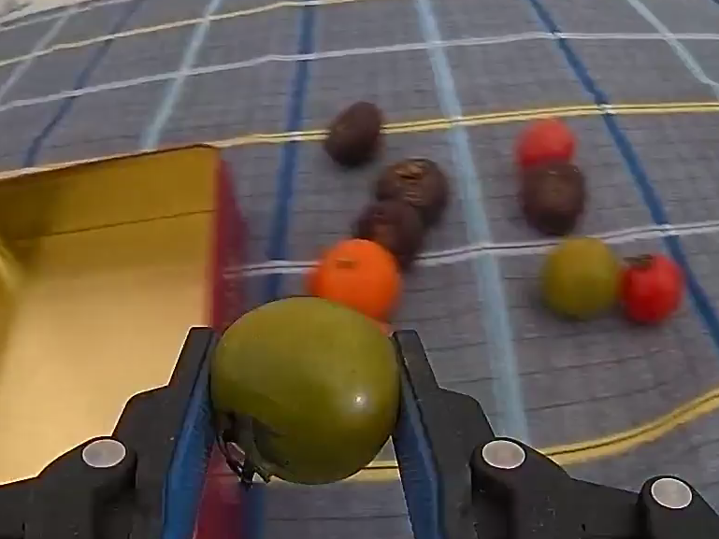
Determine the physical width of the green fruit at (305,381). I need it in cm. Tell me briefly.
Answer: About 3.4 centimeters, judging by the image.
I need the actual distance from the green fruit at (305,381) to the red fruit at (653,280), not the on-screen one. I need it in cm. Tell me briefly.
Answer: I get 18.8 centimeters.
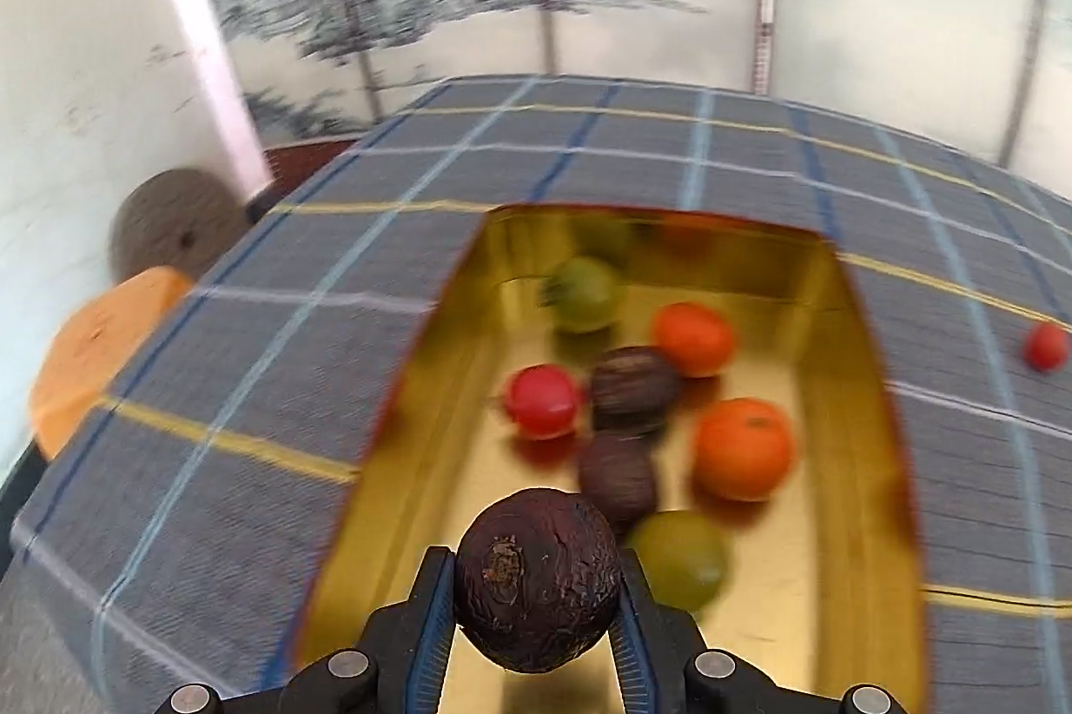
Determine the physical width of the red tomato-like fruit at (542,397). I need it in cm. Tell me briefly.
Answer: About 3.0 centimeters, judging by the image.
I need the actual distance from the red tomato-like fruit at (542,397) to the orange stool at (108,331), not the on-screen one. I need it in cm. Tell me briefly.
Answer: I get 78.0 centimeters.
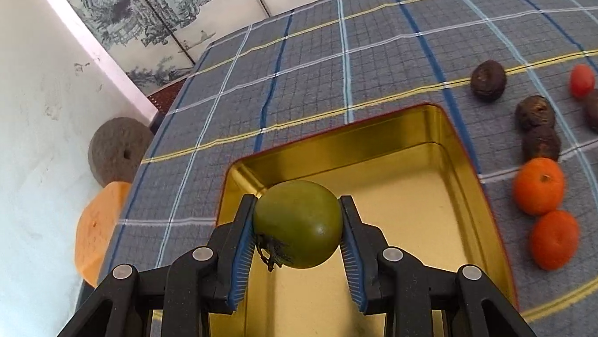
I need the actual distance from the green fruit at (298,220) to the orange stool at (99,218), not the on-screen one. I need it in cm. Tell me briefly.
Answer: I get 85.3 centimeters.
